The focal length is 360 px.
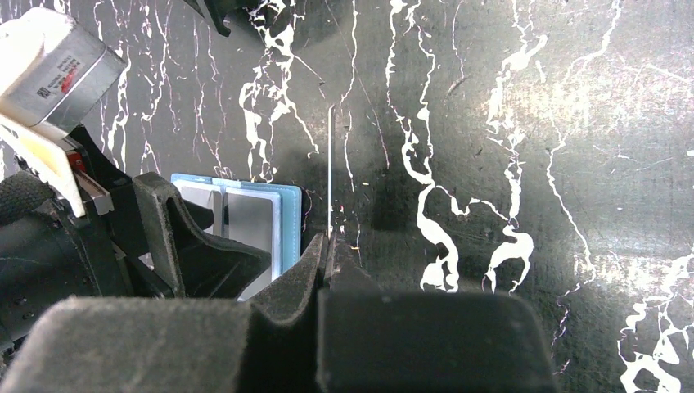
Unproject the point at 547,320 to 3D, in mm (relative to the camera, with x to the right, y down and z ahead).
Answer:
(105, 63, 186)

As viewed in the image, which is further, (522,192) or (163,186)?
(522,192)

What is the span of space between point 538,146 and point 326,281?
0.475 ft

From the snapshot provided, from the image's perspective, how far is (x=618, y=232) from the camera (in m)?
0.167

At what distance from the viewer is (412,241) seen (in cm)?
22.1

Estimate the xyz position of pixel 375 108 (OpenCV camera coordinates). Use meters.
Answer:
(0.018, -0.058, 0.226)

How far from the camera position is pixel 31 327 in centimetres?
15.2

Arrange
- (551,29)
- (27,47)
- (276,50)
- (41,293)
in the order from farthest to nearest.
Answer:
(276,50) > (551,29) > (41,293) > (27,47)

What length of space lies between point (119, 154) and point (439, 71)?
0.358m

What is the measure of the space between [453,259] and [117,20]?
0.410 meters

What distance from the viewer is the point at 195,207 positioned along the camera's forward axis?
10.73 inches

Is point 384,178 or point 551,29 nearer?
point 551,29

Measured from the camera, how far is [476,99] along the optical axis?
7.67 inches

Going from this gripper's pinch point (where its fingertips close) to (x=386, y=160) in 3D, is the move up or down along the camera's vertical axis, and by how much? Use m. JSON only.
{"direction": "up", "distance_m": 0.042}

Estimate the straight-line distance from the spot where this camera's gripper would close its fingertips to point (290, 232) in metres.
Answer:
0.116

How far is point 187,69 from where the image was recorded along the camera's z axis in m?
0.317

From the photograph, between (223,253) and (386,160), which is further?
(386,160)

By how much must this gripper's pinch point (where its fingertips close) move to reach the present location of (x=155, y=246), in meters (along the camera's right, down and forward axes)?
(-0.081, 0.004, 0.014)

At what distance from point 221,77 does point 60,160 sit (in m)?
0.174

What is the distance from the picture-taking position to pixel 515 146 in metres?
0.187

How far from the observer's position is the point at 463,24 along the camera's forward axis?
7.68 inches

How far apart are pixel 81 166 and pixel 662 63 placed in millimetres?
273

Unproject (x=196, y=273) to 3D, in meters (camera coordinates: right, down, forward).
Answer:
(-0.082, 0.040, 0.193)

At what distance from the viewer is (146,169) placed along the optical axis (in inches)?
14.30

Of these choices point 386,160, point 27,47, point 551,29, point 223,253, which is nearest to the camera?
point 27,47

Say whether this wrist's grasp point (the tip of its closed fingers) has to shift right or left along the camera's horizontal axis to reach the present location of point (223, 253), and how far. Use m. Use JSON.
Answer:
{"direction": "left", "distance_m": 0.064}

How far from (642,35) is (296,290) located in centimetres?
18.7
